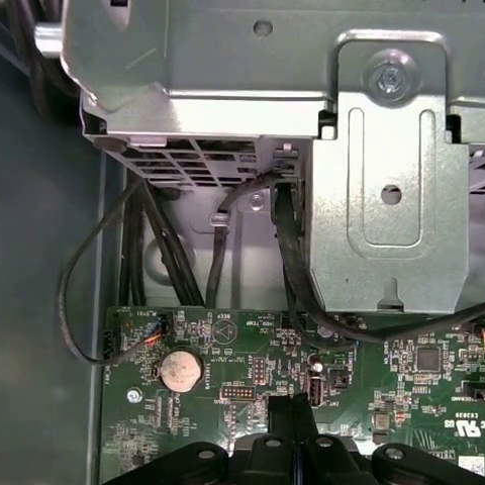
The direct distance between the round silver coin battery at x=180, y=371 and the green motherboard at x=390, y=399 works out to 10 centimeters.
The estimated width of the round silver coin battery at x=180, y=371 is 2 centimeters.
